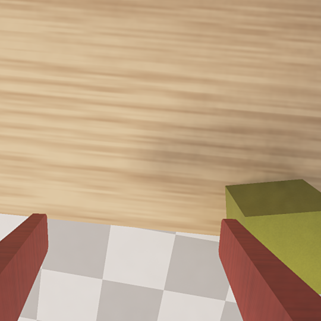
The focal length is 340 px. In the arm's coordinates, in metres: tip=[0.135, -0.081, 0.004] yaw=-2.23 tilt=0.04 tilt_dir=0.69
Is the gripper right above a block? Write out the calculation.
Block: pixel (294, 227)
Spot straight below the gripper: (140, 170)
Error right in the picture ~ 0.075 m
Error up in the picture ~ -0.012 m
Picture right, in the arm's axes = (cos(yaw), sin(yaw)) = (cos(-2.23), sin(-2.23)) = (-0.612, -0.790)
Picture up, in the arm's axes = (-sin(yaw), cos(yaw)) = (0.790, -0.612)
Move = error right * picture right + error up * picture up = 0.075 * (-0.612, -0.790) + (-0.012) * (0.790, -0.612) = (-0.055, -0.052) m
Goal = tip + move = (0.135, -0.081) + (-0.055, -0.052) = (0.080, -0.133) m
Distance to move = sqrt((-0.055)**2 + (-0.052)**2) = 0.076 m
Lined up (within 0.02 m)? 0.076 >= 0.02, so no
